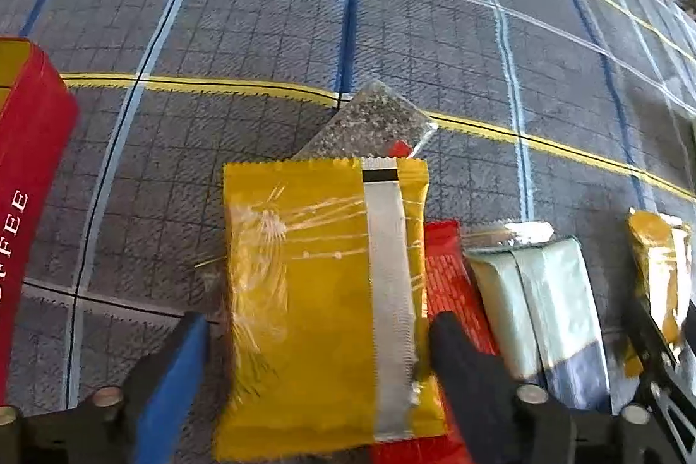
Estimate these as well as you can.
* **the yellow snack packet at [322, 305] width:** 59 millimetres
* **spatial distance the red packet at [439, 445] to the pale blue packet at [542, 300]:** 67 millimetres
